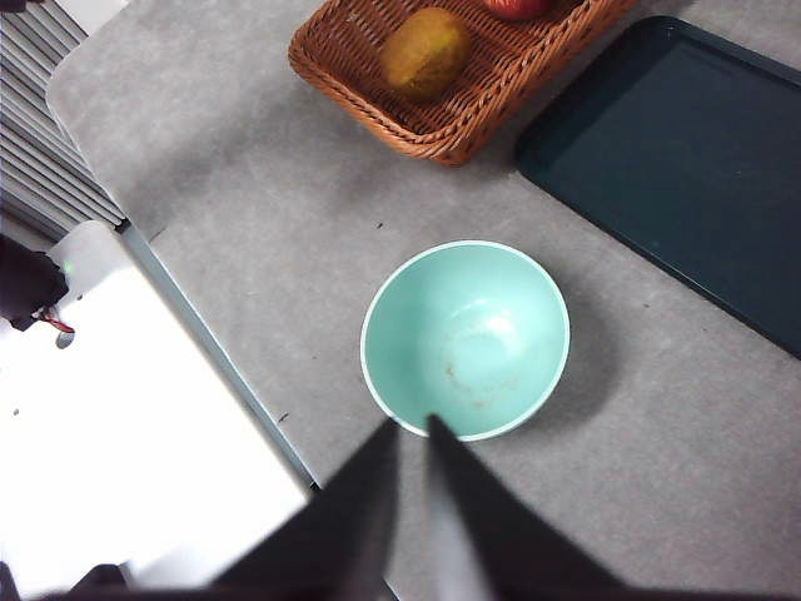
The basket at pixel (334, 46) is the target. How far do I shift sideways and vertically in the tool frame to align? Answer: left: 2.5 inches and up: 3.8 inches
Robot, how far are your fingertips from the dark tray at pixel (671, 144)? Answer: 13.3 inches
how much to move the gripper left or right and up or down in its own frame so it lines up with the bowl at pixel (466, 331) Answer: right: 1.4 inches and down: 3.2 inches
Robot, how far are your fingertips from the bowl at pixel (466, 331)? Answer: 9.8 inches
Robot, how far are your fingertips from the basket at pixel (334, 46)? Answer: 17.0 inches
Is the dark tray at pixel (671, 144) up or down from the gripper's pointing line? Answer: up
